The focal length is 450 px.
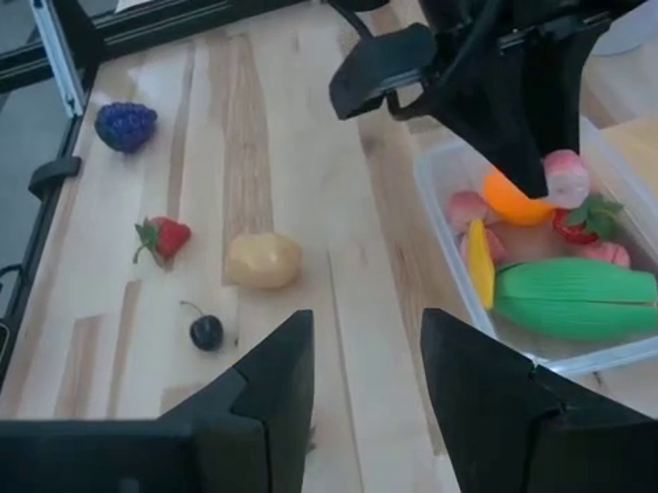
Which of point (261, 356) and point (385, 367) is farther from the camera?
point (385, 367)

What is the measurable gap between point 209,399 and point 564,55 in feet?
0.794

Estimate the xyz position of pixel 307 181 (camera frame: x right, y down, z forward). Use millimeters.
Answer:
(-19, -58, 398)

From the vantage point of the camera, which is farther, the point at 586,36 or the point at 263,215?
the point at 263,215

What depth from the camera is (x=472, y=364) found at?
0.076 m

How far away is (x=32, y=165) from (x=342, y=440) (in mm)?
463

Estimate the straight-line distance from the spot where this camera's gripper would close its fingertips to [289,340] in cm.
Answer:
3.0

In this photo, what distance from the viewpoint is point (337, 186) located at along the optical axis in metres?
0.387

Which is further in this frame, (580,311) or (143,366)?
(143,366)

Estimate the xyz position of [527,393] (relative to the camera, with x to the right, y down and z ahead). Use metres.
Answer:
(0.028, 0.021, 0.064)

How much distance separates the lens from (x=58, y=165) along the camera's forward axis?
48.2cm

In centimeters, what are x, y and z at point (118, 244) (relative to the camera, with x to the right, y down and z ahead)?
(-19.3, -0.2, 40.7)

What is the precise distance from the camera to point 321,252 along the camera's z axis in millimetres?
353

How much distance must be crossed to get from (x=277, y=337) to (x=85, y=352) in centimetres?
32.6

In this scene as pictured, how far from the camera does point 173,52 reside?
1.899ft

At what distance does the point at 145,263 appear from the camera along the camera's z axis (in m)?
0.387

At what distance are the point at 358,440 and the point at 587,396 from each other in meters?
0.229

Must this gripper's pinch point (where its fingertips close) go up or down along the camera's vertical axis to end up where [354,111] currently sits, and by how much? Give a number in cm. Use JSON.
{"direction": "up", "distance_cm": 8.3}

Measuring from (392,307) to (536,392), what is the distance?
0.821 ft

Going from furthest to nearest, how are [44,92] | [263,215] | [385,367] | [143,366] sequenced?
[44,92]
[263,215]
[143,366]
[385,367]

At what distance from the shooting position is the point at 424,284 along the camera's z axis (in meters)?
0.318

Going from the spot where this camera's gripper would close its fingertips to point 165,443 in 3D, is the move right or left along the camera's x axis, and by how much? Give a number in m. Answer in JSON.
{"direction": "left", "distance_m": 0.023}

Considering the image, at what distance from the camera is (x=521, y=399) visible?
63 millimetres

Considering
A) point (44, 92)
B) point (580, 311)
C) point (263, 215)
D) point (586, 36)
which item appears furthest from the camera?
point (44, 92)

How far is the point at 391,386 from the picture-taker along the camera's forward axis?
0.283 m

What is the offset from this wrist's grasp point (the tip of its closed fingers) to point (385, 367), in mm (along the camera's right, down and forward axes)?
(27, 60, 181)

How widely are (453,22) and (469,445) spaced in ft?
0.632
